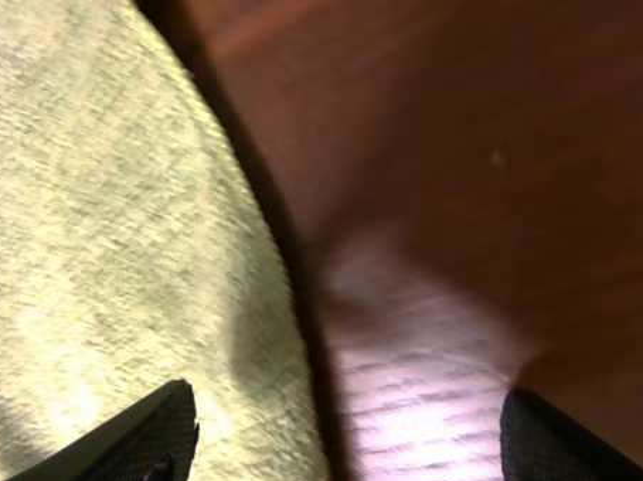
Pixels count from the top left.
[request] What lateral offset do the fingertips have to make up to be aligned with the cloth at (92, 289)? Tell me briefly.
[reply] Best guess: 2.9 inches left.
[request] How far ahead of the fingertips, in the direction they point, is the cloth at (92, 289)? Tell me briefly.
[reply] 1.7 inches in the pointing direction.
